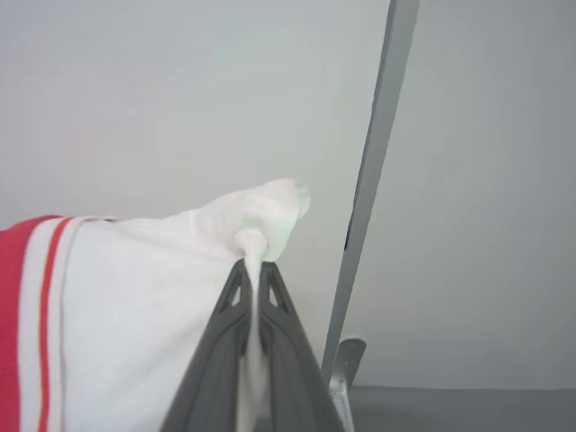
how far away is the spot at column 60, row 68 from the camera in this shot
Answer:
About 0.227 m.
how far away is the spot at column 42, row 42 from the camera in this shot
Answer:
About 0.223 m.
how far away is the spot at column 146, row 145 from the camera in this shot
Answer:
About 0.219 m.
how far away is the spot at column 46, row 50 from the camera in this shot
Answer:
About 0.224 m.
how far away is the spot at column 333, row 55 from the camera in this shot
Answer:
About 0.216 m.
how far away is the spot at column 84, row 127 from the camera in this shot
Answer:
About 0.220 m.
